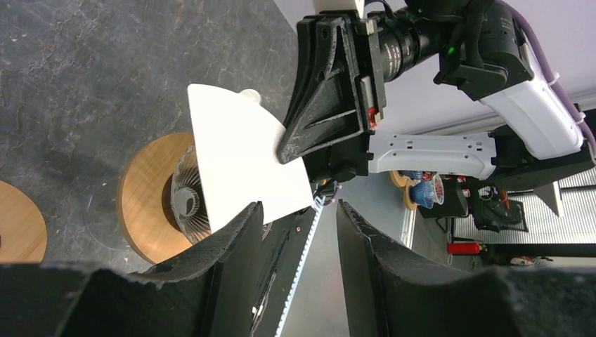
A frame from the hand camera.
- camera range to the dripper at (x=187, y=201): 0.270 m.
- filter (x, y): (x=239, y=161)
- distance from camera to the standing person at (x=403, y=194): Not in this picture.
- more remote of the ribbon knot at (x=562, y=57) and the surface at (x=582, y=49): Ribbon knot not found.
